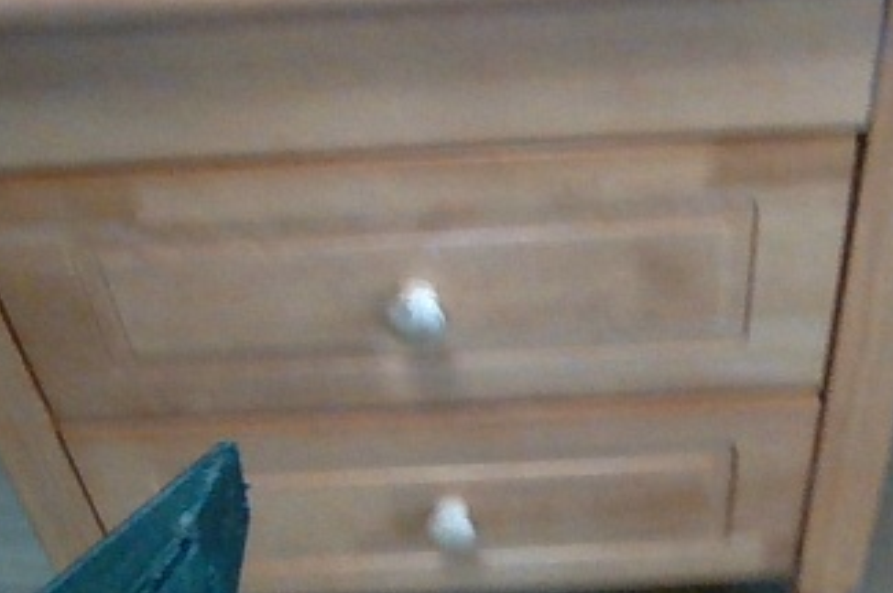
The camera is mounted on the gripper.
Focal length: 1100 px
From the tips of the fingers, how far forward along the approach axis is the round pale knob @ (419, 314)?
31.2 cm.
How far does the round pale knob @ (419, 314) sit to either side of the jaws?
5.7 cm left.
